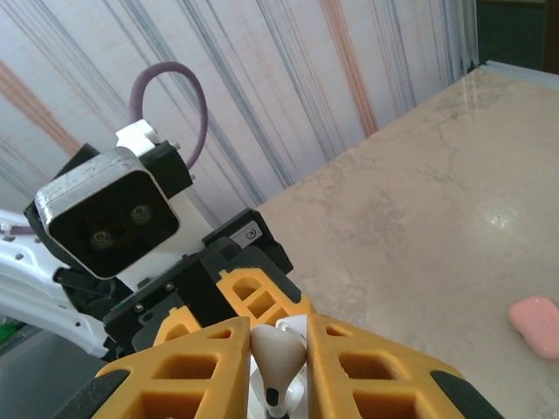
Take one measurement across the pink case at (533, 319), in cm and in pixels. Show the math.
Physical span ≈ 5.5 cm
Edge pixels: (533, 296), (533, 350)
Apparent span = 350 - 296 = 54 px
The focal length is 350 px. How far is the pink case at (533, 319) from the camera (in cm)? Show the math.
Depth = focal length · physical span / apparent span = 350 · 5.5 / 54 = 35.6 cm
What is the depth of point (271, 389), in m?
0.094
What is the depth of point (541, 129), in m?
0.533
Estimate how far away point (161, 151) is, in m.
0.151
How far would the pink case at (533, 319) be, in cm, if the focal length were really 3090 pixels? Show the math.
Depth = focal length · physical span / apparent span = 3090 · 5.5 / 54 = 314.7 cm
